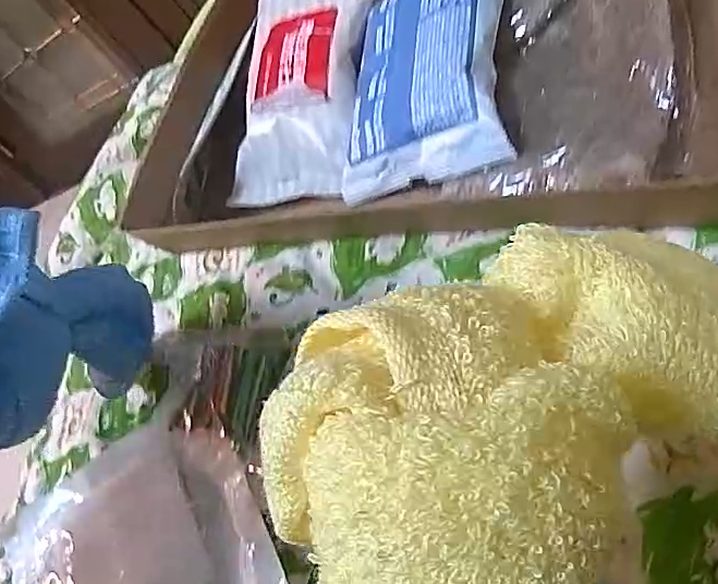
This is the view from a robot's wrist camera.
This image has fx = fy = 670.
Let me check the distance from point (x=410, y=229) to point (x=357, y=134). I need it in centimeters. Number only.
5
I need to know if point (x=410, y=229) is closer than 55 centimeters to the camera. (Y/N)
Y.
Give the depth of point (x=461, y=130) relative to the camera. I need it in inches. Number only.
10
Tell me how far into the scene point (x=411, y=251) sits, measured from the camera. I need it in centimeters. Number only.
27
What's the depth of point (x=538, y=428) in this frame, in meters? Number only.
0.08
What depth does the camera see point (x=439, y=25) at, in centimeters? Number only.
27
